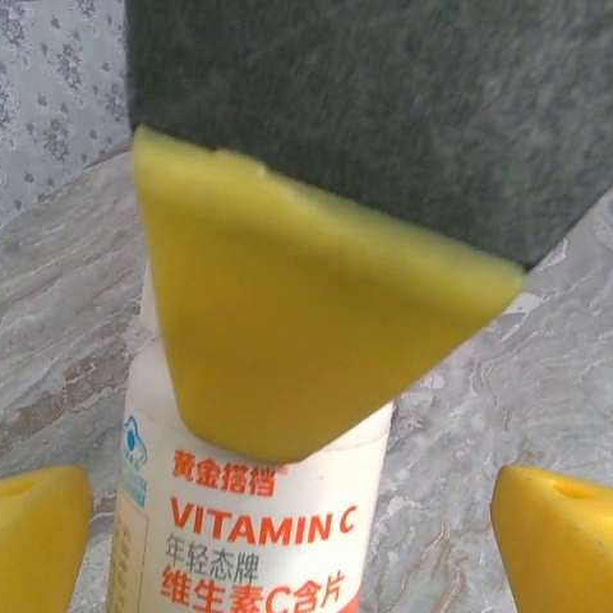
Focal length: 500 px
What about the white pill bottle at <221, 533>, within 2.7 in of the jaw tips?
Yes.
